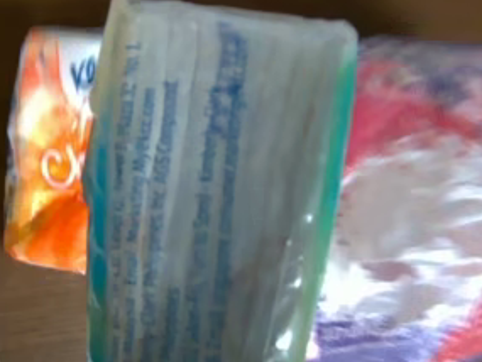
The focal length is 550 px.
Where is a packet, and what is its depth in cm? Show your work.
Location: (222, 90)
Edge pixels: (88, 248), (320, 278)
Span in pixels = √((320 - 88)² + (278 - 248)²) = 234 px
Real span ≈ 2.6 cm
Depth = focal length × real span / span in pixels = 550 × 2.6 / 234 = 6.1 cm
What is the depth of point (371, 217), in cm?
17.3
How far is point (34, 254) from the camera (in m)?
0.173
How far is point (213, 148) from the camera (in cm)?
5.8
